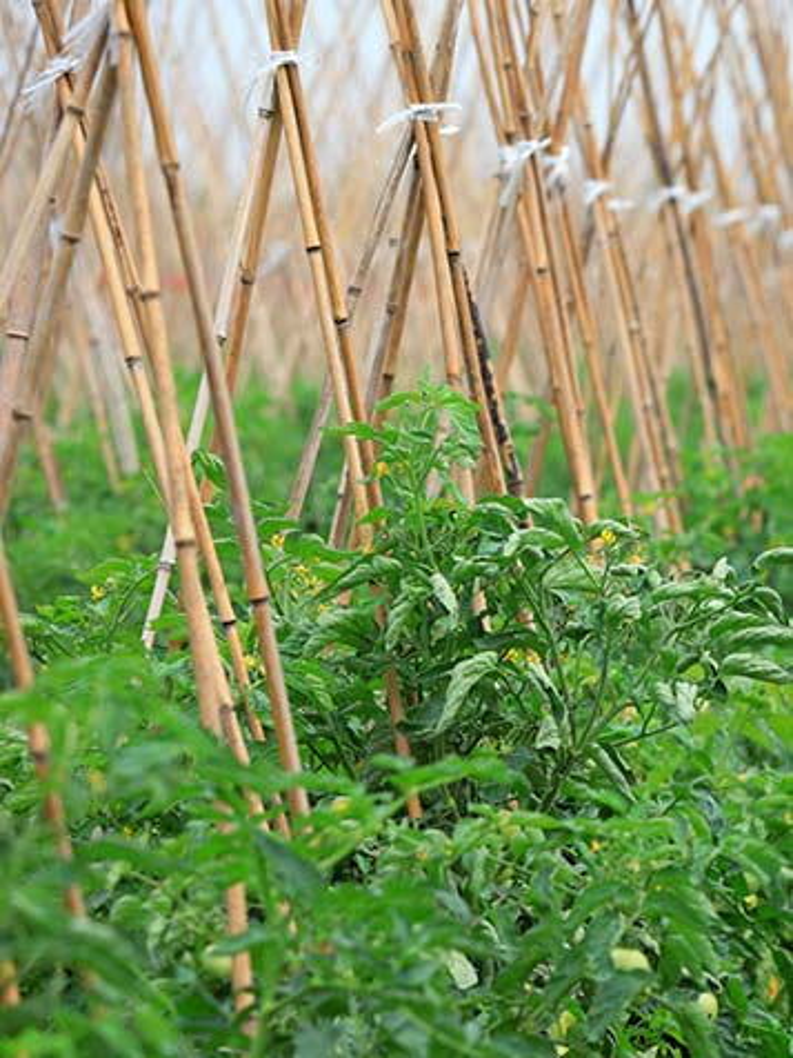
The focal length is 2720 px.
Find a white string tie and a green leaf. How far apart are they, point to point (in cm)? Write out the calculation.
White string tie: at (423, 116), depth ≈ 481.7 cm
Green leaf: at (465, 685), depth ≈ 406.6 cm
Gap in the image plane ≈ 96.6 cm
Depth gap = 481.7 - 406.6 = 75.1 cm
Total distance = sqrt(gap in the image plane^2 + depth gap^2) = sqrt(96.6^2 + 75.1^2) = 122.4 cm
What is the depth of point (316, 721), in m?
4.378
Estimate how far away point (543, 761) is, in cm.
430.9
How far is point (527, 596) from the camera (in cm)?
424.1
